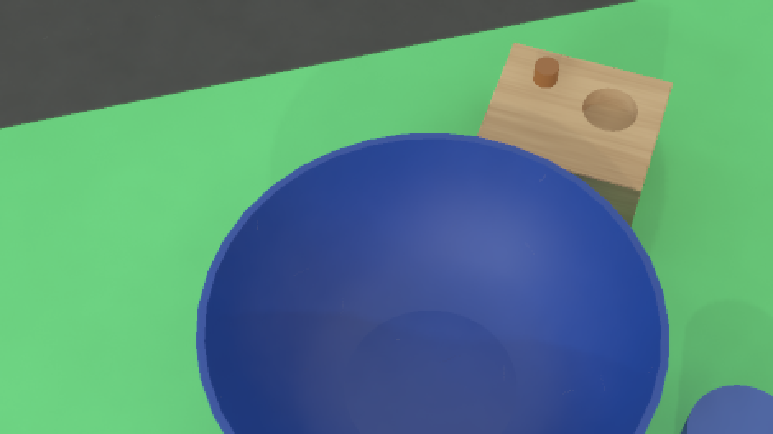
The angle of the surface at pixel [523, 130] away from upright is 90°.
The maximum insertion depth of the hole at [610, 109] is 0.9 cm.
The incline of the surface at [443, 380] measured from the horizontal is 0°.
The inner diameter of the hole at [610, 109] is 2.3 cm.
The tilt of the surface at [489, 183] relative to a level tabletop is 64°.
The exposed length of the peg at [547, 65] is 0.8 cm.
